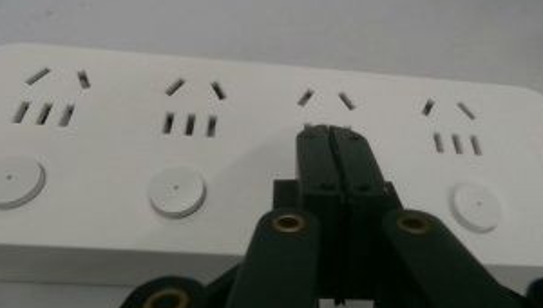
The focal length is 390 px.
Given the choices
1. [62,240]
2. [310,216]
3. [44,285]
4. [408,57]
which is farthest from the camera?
[408,57]

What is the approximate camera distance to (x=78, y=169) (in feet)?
0.351

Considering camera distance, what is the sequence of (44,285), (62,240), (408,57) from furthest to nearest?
(408,57) → (44,285) → (62,240)

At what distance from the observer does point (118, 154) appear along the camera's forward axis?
0.363 ft

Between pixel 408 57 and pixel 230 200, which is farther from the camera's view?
pixel 408 57

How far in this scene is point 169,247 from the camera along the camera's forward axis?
9.8 centimetres

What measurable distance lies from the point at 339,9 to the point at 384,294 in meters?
0.164

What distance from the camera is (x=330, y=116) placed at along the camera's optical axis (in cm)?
12.4

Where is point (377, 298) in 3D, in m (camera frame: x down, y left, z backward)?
(0.028, -0.020, -0.076)

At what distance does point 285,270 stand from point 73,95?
0.303 feet

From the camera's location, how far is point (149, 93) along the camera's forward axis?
123 mm

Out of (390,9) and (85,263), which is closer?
(85,263)

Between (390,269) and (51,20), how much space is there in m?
0.182

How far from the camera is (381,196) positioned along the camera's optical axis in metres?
0.076

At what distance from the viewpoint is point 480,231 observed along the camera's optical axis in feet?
0.348

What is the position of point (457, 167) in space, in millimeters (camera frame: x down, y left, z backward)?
(4, -57, -117)

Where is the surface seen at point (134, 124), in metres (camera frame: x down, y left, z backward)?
(-0.009, 0.040, -0.116)

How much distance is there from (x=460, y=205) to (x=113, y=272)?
0.098m

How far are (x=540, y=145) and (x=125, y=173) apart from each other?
5.07 inches

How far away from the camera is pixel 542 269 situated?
4.09 inches

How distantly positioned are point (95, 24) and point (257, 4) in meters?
0.077

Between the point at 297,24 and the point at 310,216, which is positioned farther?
the point at 297,24

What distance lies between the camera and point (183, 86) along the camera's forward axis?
0.412ft
